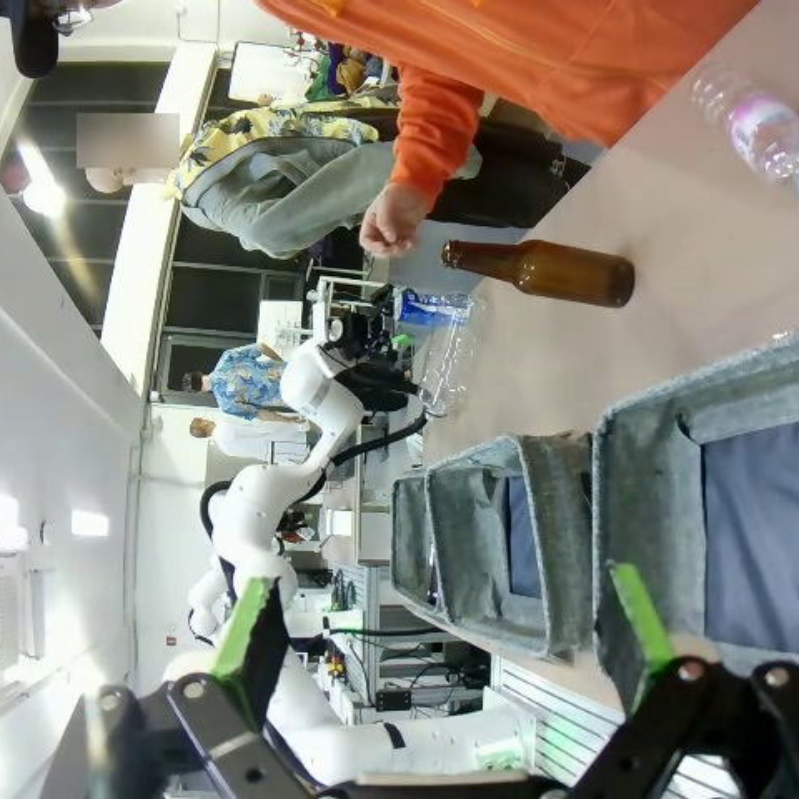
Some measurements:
Quick check: is the brown bottle near x=541, y=267 too wide for fingers that open to 7cm? Write 1 for yes and 0 for no.
0
Is the small labelled plastic bottle near x=771, y=137 sitting left or right of the brown bottle near x=541, y=267 in the photo?
right
which direction in depth does the brown bottle near x=541, y=267 travel to get to the small labelled plastic bottle near x=771, y=137: farther from the camera or closer to it?
closer
Down or up in the picture: which way must the brown bottle near x=541, y=267 go to end up at the small labelled plastic bottle near x=771, y=137?
up
